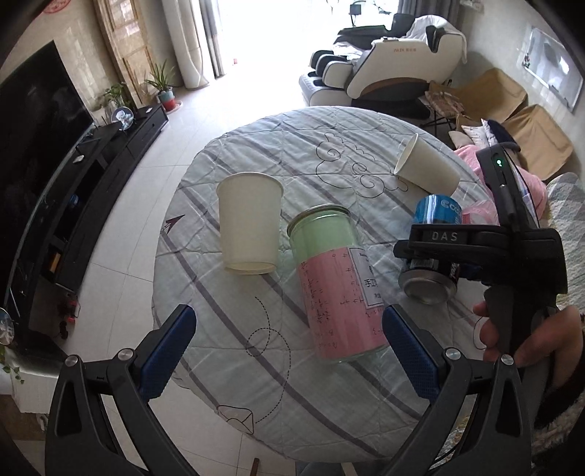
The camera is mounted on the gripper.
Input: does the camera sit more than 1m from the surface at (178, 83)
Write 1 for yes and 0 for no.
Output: 1
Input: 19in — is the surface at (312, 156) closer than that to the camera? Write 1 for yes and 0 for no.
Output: 1
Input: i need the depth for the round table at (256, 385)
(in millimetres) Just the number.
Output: 184
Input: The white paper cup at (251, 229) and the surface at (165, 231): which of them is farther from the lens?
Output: surface at (165, 231)
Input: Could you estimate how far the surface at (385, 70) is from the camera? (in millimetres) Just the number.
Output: 1140
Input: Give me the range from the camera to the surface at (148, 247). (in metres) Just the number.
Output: 1.065
